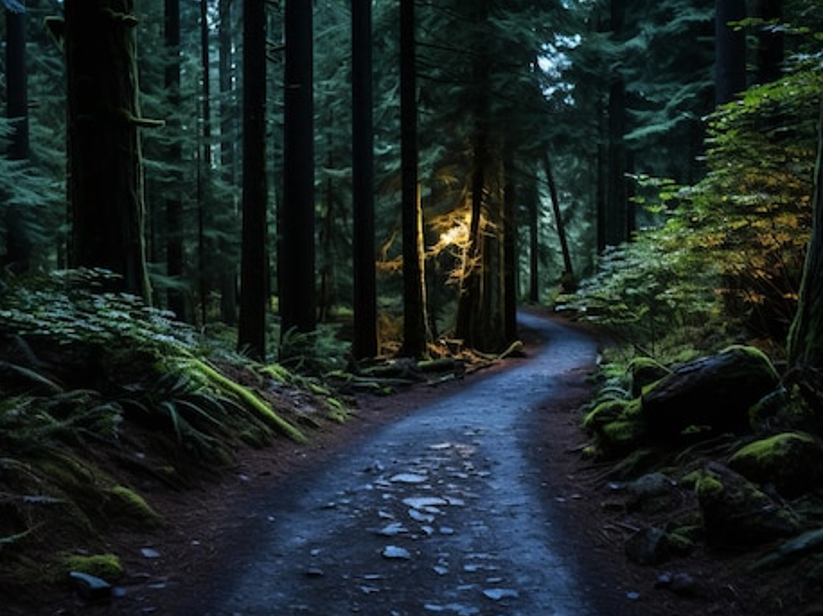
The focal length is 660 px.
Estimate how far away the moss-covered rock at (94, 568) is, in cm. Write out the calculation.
Edge pixels: (63, 558), (123, 572)
Actual size ≈ 39.9 cm
Size in pixels = √((123 - 63)² + (572 - 558)²) = 62 px
Distance from the camera = focal length · actual size / size in pixels = 660 · 39.9 / 62 = 424.7 cm
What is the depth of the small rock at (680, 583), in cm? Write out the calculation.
Edge pixels: (655, 580), (706, 589)
Actual size ≈ 32.8 cm
Size in pixels = √((706 - 655)² + (589 - 580)²) = 52 px
Distance from the camera = focal length · actual size / size in pixels = 660 · 32.8 / 52 = 416.3 cm
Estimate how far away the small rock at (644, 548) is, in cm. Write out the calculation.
Edge pixels: (624, 546), (668, 546)
Actual size ≈ 31.4 cm
Size in pixels = 668 - 624 = 44 px
Distance from the camera = focal length · actual size / size in pixels = 660 · 31.4 / 44 = 471.0 cm
